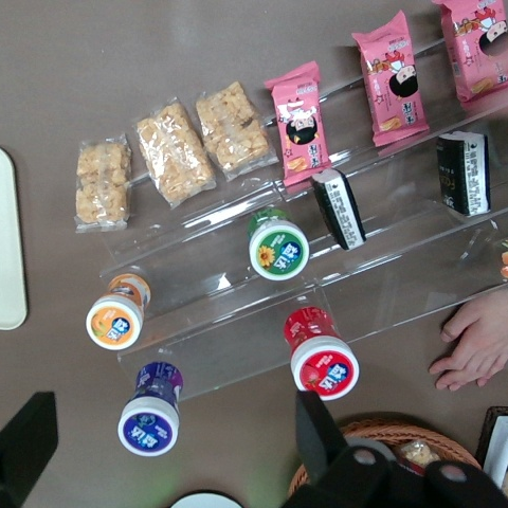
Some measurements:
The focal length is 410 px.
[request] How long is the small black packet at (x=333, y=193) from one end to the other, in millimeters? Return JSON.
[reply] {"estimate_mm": 84}
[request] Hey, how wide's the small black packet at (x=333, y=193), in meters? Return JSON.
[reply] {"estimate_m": 0.032}
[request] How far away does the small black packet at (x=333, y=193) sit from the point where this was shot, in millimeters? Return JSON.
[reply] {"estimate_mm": 389}
